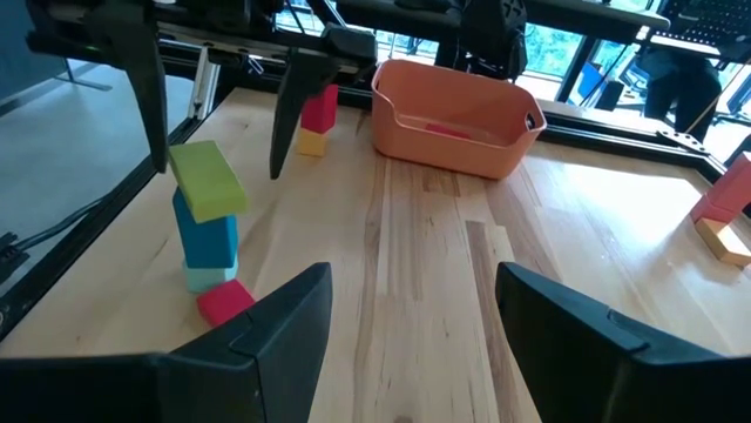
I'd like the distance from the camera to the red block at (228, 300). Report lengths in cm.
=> About 26.4 centimetres.
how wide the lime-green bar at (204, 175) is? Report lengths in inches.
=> 1.2 inches wide.
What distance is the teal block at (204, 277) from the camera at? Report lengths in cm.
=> That's 26.8 centimetres.
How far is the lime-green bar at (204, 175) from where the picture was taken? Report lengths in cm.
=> That's 22.0 centimetres.
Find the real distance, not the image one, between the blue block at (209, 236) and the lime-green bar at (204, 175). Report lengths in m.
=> 0.043 metres or so.
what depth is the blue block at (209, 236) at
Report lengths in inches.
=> It's roughly 9.5 inches from the lens.
